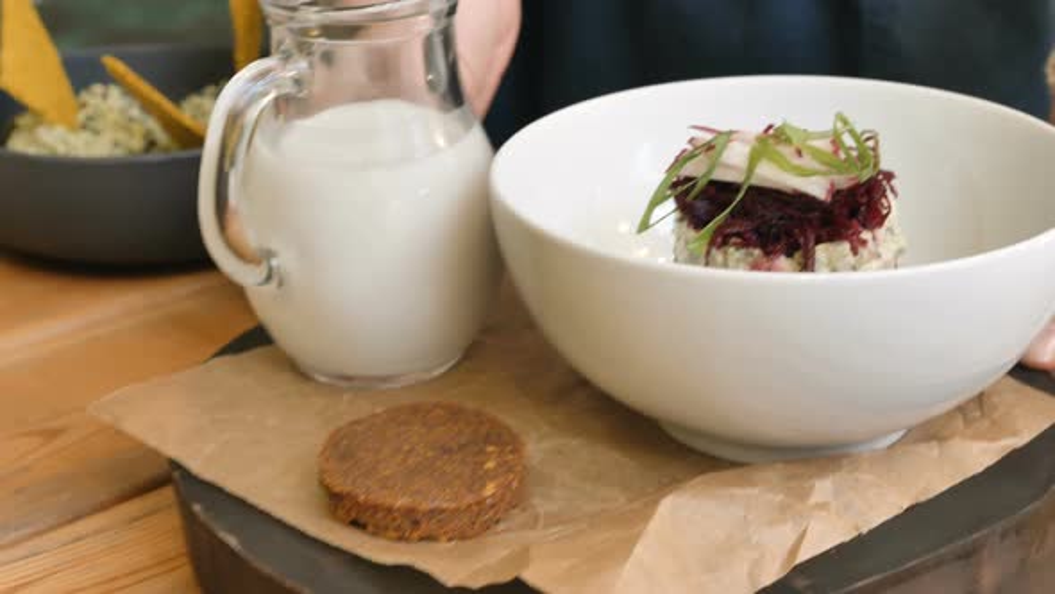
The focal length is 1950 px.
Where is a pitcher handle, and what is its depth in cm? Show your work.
Location: (231, 165)
Endpoints: (227, 276), (251, 63)
Apparent size = √((251 - 227)² + (276 - 63)²) = 214 px
Actual size ≈ 6.7 cm
Distance from the camera = focal length × actual size / apparent size = 1950 × 6.7 / 214 = 61.1 cm
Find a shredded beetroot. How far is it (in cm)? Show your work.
Location: (787, 215)
Endpoints: (682, 215), (889, 213)
Apparent size = √((889 - 682)² + (215 - 213)²) = 207 px
Actual size ≈ 6.3 cm
Distance from the camera = focal length × actual size / apparent size = 1950 × 6.3 / 207 = 59.3 cm
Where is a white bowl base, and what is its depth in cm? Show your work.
Location: (768, 451)
Endpoints: (664, 430), (896, 441)
Apparent size = √((896 - 664)² + (441 - 430)²) = 232 px
Actual size ≈ 7.0 cm
Distance from the camera = focal length × actual size / apparent size = 1950 × 7.0 / 232 = 58.8 cm
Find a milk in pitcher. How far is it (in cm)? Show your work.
Location: (372, 240)
Endpoints: (362, 104), (383, 383)
Apparent size = √((383 - 362)² + (383 - 104)²) = 280 px
Actual size ≈ 8.9 cm
Distance from the camera = focal length × actual size / apparent size = 1950 × 8.9 / 280 = 62.0 cm
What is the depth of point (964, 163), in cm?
66.9
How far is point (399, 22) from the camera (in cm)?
60.7
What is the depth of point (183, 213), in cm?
77.2
